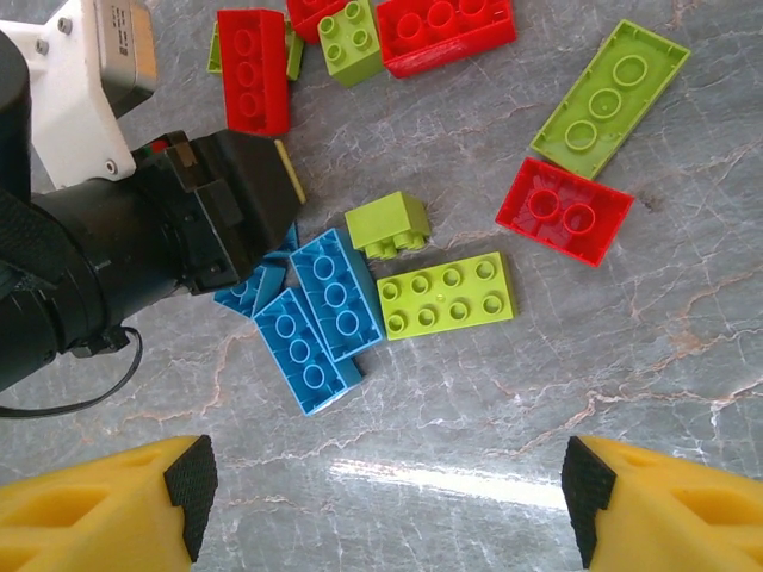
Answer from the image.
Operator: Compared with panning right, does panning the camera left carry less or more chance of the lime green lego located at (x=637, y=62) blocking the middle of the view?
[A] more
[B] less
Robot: [B] less
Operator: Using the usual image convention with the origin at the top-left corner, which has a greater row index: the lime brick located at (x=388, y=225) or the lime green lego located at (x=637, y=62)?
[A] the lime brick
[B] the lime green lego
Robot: [A] the lime brick
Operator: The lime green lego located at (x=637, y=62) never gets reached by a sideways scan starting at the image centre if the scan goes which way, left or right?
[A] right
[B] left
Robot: [B] left
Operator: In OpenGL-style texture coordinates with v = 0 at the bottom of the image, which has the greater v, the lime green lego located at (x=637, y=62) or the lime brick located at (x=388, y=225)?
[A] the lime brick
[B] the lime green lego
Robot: [B] the lime green lego
